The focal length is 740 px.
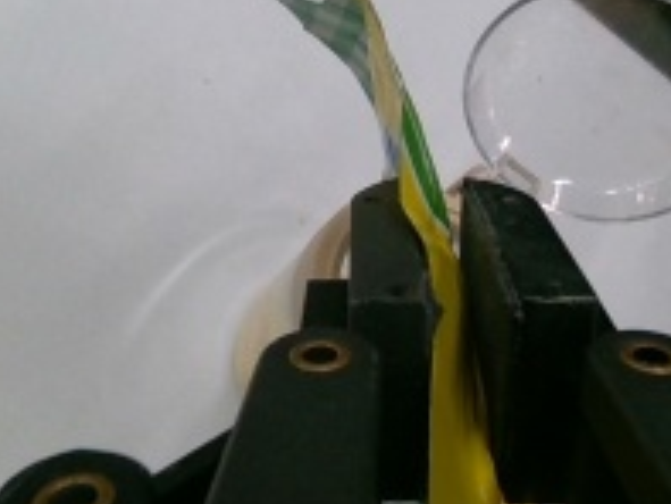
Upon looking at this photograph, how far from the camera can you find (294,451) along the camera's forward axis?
0.202ft

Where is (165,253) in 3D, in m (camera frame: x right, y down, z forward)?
(-0.069, 0.001, 0.303)

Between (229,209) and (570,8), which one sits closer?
(570,8)

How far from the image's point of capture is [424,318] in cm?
8.2

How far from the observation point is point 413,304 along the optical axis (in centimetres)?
8.1

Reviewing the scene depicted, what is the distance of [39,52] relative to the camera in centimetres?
31.3

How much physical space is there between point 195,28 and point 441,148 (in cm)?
13.2

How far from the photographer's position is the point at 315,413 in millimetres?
66

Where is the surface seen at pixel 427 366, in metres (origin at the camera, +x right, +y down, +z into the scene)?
(0.010, 0.013, 0.082)

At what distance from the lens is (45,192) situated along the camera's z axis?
294mm

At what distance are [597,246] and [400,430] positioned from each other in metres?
0.33

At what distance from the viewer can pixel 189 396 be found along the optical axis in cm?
28.8

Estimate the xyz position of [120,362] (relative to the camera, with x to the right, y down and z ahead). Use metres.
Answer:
(-0.080, 0.042, 0.283)

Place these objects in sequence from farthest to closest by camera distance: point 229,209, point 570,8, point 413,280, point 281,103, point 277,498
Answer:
1. point 281,103
2. point 229,209
3. point 570,8
4. point 413,280
5. point 277,498

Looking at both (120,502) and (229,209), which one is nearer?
(120,502)

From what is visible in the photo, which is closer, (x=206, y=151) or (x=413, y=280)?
(x=413, y=280)

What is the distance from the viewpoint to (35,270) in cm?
28.3

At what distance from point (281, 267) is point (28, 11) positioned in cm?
15.3

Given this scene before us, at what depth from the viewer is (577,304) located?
0.08 metres

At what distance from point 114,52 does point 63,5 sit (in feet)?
0.10

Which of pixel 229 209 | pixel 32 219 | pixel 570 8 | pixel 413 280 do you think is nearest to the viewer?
pixel 413 280

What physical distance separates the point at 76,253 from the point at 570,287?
0.24 metres

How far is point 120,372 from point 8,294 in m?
0.05
